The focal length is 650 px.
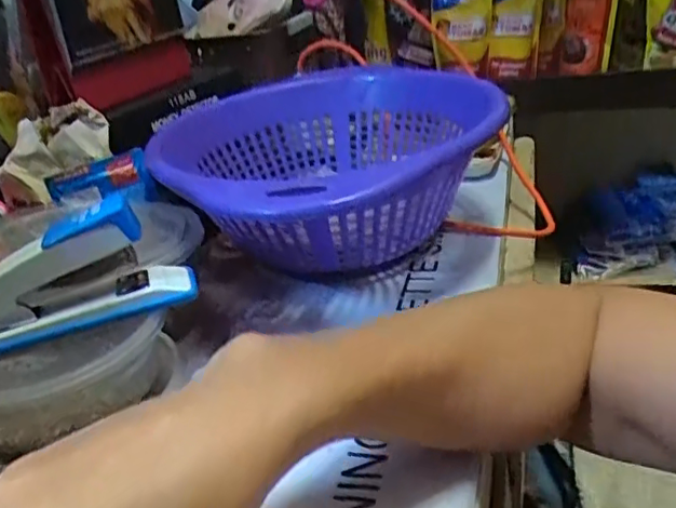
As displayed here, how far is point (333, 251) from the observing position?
1.418 feet

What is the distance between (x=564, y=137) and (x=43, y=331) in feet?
2.520

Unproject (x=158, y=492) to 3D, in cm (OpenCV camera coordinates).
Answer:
(-5.0, 6.7, 18.2)

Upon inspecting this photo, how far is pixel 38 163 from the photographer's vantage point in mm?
493

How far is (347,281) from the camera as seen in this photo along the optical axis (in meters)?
0.476

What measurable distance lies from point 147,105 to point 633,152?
2.504ft

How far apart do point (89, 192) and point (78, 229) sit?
0.196 metres

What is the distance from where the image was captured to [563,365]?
0.944ft

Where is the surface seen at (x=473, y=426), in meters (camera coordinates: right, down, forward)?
(0.059, 0.074, 0.281)

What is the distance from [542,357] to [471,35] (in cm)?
71.3

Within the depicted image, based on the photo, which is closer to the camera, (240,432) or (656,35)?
(240,432)

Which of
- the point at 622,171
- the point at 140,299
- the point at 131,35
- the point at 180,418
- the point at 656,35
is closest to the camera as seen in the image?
the point at 180,418

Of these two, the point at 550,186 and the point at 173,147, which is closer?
the point at 173,147

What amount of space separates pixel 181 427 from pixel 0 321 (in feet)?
0.518

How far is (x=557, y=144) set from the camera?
3.024 feet

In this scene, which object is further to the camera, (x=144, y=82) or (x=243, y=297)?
(x=144, y=82)

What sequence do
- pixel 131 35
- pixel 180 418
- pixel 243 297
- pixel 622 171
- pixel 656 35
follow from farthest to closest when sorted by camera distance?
pixel 622 171
pixel 656 35
pixel 131 35
pixel 243 297
pixel 180 418

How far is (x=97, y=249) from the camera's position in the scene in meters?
0.307

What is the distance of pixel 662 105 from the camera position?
785 millimetres

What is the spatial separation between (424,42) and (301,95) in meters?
0.400

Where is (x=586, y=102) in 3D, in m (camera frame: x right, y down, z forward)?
(0.302, -0.184, 0.789)

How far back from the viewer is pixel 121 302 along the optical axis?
31.7 cm

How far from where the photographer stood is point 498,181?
60.3 cm
